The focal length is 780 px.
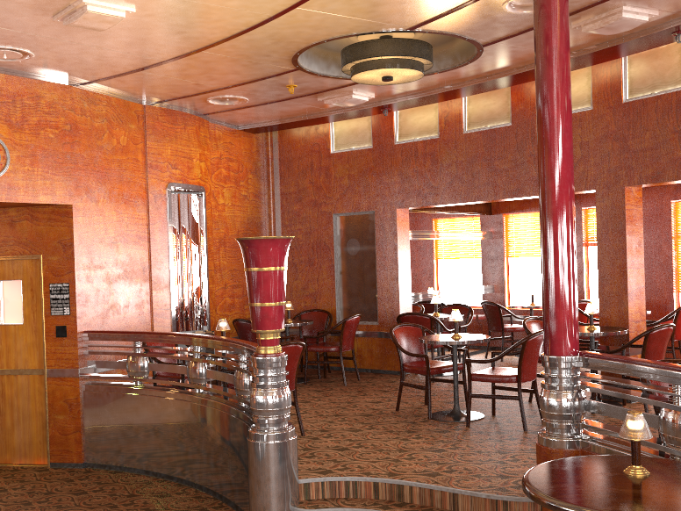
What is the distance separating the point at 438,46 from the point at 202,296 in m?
3.90

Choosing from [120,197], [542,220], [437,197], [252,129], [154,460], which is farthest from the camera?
[252,129]

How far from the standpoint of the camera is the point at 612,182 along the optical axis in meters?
7.51

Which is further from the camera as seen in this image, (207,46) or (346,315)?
(346,315)

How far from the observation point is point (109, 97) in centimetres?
771

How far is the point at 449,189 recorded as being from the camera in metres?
9.07

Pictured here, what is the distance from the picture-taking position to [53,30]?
568 cm

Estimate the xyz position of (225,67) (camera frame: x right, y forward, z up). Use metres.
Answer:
(-1.02, 6.95, 1.68)

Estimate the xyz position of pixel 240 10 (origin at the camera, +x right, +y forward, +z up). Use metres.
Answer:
(-0.69, 5.41, 1.69)

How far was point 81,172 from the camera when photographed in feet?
24.0

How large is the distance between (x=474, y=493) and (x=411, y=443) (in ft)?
4.35

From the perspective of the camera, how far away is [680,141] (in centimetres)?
690

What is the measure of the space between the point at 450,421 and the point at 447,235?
4.34 m

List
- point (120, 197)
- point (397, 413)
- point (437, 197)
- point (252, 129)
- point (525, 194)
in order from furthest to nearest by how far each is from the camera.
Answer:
1. point (252, 129)
2. point (437, 197)
3. point (525, 194)
4. point (120, 197)
5. point (397, 413)

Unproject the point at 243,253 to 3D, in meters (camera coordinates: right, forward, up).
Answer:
(-0.63, 5.03, 0.01)

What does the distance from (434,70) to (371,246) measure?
9.85 feet

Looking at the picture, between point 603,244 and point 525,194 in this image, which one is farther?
point 525,194

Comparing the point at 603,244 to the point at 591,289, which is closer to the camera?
the point at 603,244

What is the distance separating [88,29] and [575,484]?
4.43m

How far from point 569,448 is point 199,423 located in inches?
122

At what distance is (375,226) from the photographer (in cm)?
981

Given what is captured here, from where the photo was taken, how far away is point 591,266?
35.7 ft

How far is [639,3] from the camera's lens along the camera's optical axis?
5.59m
